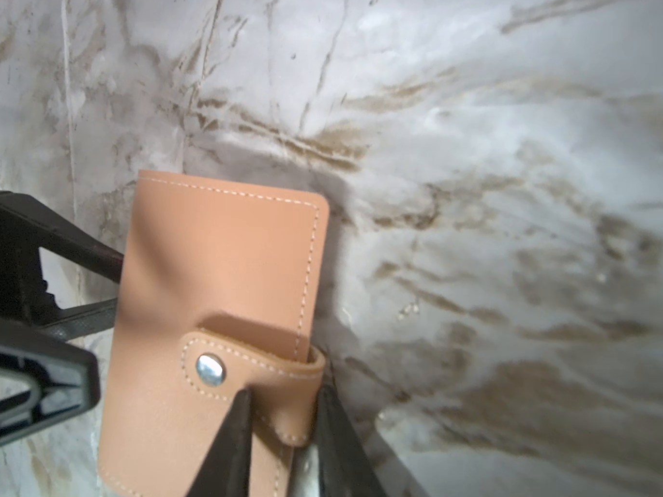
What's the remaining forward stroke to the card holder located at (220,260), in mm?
23mm.
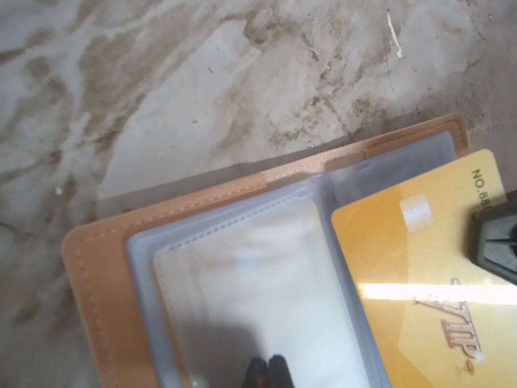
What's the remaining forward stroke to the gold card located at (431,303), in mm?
22mm.
